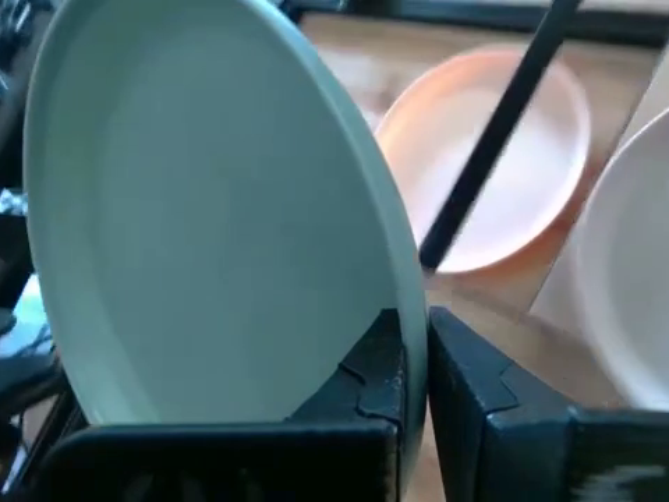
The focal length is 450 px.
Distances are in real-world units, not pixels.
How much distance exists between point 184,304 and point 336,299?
8.1 cm

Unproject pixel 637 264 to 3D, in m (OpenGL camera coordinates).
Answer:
(0.163, -0.007, -0.229)

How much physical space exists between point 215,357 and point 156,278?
0.139 ft

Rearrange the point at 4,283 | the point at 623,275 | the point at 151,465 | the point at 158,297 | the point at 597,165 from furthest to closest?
1. the point at 4,283
2. the point at 597,165
3. the point at 623,275
4. the point at 158,297
5. the point at 151,465

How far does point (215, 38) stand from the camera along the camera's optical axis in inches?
5.02

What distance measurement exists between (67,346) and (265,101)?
14.7 centimetres

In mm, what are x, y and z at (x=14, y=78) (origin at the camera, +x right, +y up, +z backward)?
(-501, 271, -747)

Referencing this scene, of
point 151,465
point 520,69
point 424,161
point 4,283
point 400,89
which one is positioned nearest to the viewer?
point 151,465

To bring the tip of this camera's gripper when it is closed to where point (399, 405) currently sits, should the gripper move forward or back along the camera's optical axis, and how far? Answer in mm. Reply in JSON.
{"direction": "back", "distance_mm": 46}

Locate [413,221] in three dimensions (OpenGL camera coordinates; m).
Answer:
(0.068, 0.026, -0.383)

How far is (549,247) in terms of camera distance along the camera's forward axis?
0.307 meters

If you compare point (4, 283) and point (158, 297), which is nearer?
point (158, 297)

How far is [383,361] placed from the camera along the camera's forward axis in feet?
0.247

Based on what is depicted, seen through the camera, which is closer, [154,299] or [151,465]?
[151,465]

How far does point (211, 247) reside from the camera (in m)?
0.163

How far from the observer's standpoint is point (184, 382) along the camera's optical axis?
18.2 centimetres

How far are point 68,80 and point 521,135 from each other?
11.71 inches

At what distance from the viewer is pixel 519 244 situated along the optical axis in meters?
0.303

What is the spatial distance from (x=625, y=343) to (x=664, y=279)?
0.132ft

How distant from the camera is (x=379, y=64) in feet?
1.516

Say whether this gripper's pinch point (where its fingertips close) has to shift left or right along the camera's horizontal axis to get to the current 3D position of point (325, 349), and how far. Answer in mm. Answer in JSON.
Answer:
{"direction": "left", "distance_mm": 22}

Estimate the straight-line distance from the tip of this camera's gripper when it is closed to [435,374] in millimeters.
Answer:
25

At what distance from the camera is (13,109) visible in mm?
748

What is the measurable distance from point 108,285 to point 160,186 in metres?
0.059

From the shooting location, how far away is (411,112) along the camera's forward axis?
16.13 inches

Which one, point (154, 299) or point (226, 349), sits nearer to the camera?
point (226, 349)

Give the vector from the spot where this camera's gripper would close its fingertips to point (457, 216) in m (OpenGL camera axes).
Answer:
(0.024, 0.031, -0.048)
